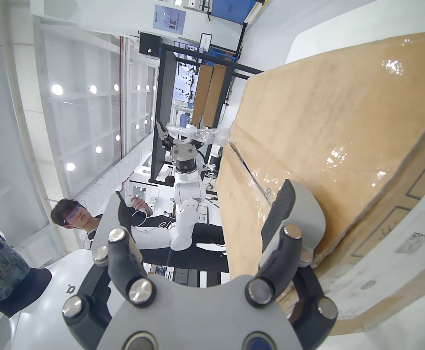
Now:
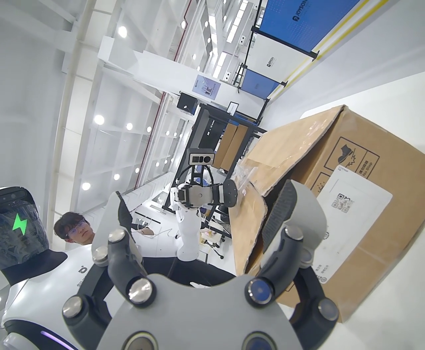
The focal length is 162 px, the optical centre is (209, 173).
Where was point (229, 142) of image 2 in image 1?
[208, 87]
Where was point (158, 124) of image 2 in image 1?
[125, 79]
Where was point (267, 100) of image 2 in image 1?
[244, 24]
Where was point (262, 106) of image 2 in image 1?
[240, 34]
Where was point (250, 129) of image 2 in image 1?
[230, 68]
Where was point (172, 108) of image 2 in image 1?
[136, 55]
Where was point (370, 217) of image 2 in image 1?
out of view
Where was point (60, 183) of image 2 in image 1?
[42, 169]
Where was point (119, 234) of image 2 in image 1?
on the gripper
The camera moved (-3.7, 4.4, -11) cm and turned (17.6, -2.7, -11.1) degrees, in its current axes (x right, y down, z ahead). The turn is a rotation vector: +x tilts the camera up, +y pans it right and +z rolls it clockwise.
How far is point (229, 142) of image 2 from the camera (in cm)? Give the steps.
Match in image 1: (208, 87)
Lens distortion: small
With the camera's turn undone = (208, 87) rotated by (-17.6, 2.7, 11.1) degrees = (226, 145)
Disparity in x = 226 - 229 = -3 px, too small to triangulate
Depth by eye: about 103.4 cm
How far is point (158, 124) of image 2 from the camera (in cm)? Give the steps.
Match in image 1: (125, 79)
Lens distortion: too large to triangulate
Depth by eye: about 519.8 cm
